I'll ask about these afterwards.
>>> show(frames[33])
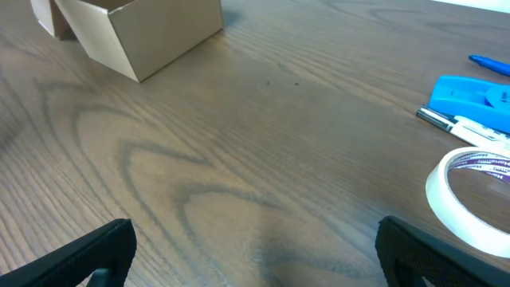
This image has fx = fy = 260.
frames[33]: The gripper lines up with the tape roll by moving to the right.
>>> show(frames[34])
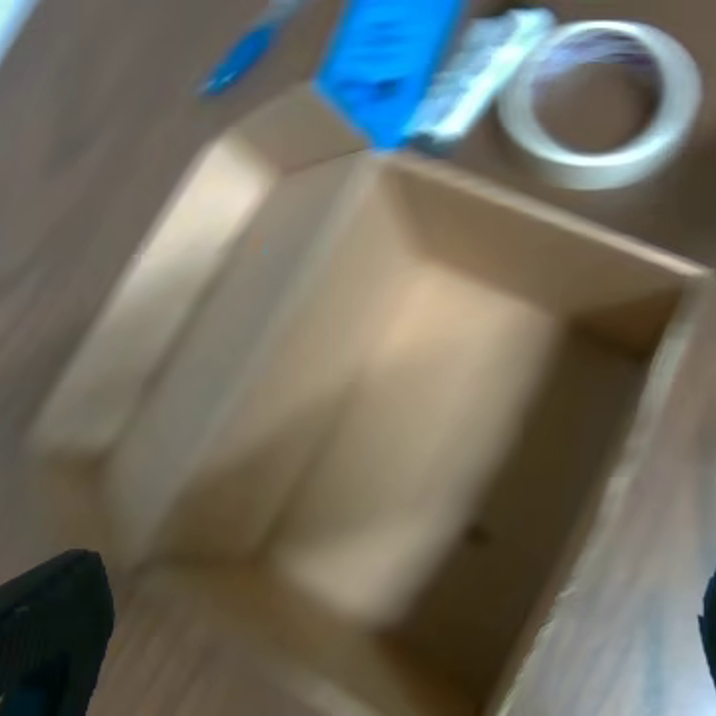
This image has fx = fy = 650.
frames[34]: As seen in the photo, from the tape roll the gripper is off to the left.
